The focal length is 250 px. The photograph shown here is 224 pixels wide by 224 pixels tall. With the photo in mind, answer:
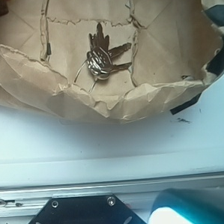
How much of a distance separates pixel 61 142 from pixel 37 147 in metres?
0.027

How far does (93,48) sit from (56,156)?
133 millimetres

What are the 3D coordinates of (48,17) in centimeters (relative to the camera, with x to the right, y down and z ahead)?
(-7.2, -11.3, 28.6)

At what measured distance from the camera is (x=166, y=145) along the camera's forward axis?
0.974ft

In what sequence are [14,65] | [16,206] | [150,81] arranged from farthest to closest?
[150,81]
[16,206]
[14,65]

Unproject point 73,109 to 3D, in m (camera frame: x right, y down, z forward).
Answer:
(-0.025, -0.002, 0.168)

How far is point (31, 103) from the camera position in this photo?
0.577 feet

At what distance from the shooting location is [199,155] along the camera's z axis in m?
0.303

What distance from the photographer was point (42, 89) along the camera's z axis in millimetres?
160

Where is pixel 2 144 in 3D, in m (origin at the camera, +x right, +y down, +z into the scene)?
(-0.120, 0.036, 0.258)

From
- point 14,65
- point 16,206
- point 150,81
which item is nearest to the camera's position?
point 14,65

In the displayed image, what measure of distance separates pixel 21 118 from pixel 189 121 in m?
0.191

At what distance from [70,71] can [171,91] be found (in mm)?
139

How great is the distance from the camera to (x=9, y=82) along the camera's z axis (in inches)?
6.41

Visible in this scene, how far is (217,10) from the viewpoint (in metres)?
0.205

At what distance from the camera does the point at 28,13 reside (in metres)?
0.279

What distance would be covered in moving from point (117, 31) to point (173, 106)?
151mm

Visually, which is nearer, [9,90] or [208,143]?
[9,90]

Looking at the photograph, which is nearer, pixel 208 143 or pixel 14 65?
pixel 14 65

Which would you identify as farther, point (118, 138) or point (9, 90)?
point (118, 138)

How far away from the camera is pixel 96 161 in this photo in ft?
0.913

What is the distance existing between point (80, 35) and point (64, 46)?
0.023 metres

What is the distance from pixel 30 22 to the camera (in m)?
0.278
